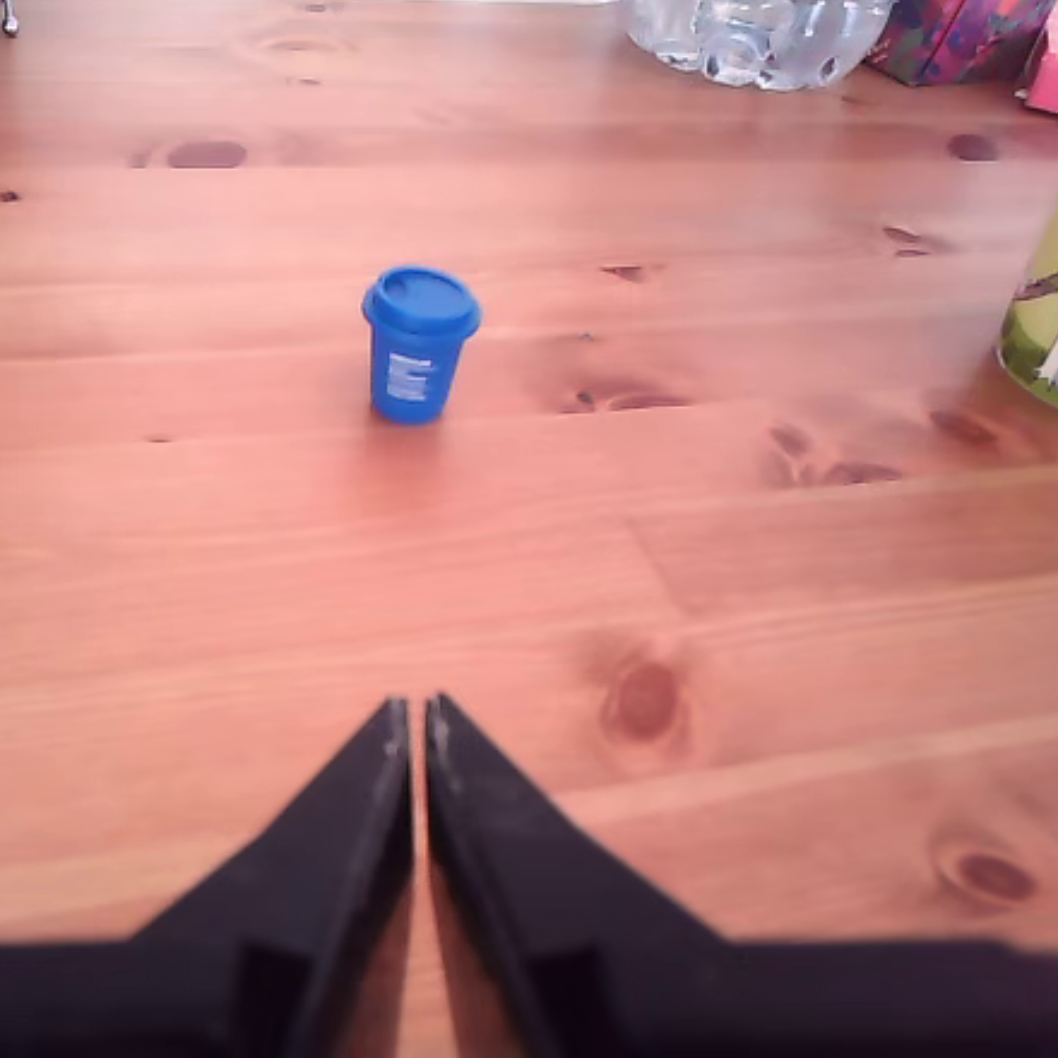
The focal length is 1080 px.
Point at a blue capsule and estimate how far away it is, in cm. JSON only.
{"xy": [421, 345], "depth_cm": 32.4}
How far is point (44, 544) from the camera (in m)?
0.295
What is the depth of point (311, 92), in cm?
54.4
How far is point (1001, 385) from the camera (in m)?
0.404
